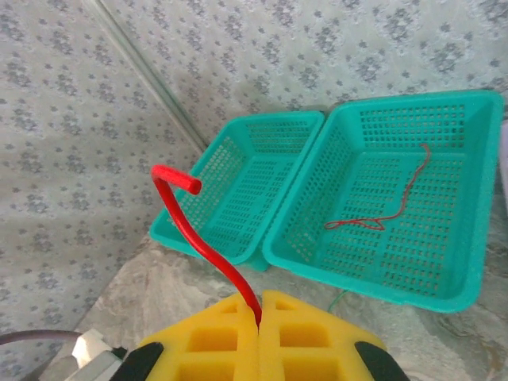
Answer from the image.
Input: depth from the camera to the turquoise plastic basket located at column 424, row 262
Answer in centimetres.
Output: 43.9 cm
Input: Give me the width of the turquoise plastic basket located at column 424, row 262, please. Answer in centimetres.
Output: 26.0 cm
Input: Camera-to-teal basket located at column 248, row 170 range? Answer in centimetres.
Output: 76.5 cm
